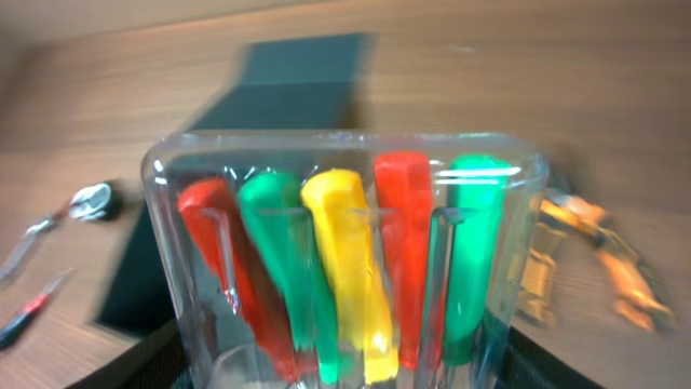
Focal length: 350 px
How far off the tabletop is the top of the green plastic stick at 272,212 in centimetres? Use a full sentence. Measured up from the tabletop, the highest point of the green plastic stick at 272,212 is at 29.7 cm.
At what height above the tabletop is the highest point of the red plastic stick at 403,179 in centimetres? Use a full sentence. The top of the red plastic stick at 403,179 is 29.1 cm above the tabletop.
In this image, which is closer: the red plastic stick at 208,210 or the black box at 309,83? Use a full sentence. Of the black box at 309,83 and the red plastic stick at 208,210, the one nearer the lens is the red plastic stick.
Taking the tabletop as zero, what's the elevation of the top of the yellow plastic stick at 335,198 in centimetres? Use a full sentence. The top of the yellow plastic stick at 335,198 is 29.4 cm above the tabletop.
